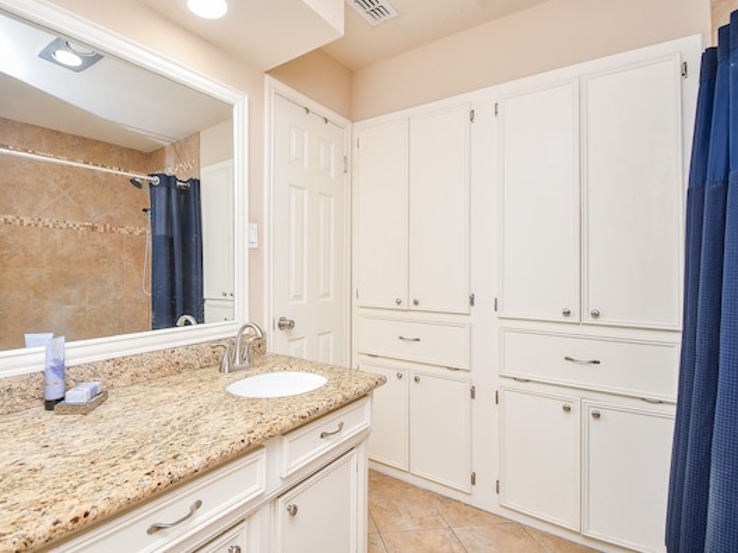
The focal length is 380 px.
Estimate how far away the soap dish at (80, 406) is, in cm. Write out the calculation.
Opposite edges: (53, 411), (107, 397)
Physical span ≈ 15.5 cm
Apparent span = sqrt((107 - 53)^2 + (411 - 397)^2) = 56 px
Distance from the camera = focal length * physical span / apparent span = 380 * 15.5 / 56 = 105.2 cm
